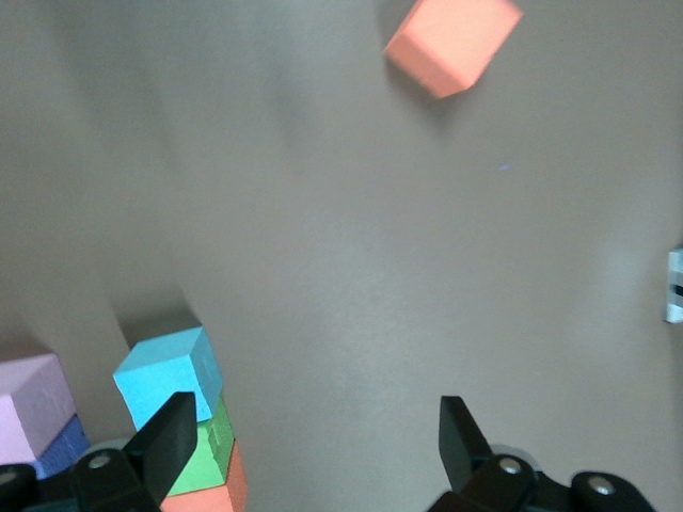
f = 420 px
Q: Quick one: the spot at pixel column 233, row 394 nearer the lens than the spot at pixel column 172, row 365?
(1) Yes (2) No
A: 2
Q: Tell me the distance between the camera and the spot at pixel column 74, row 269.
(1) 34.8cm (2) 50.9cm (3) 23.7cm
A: 1
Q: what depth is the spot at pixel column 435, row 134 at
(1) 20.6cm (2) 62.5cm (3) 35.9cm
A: 3
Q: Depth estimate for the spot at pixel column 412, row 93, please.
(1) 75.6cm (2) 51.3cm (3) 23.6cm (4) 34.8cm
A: 4
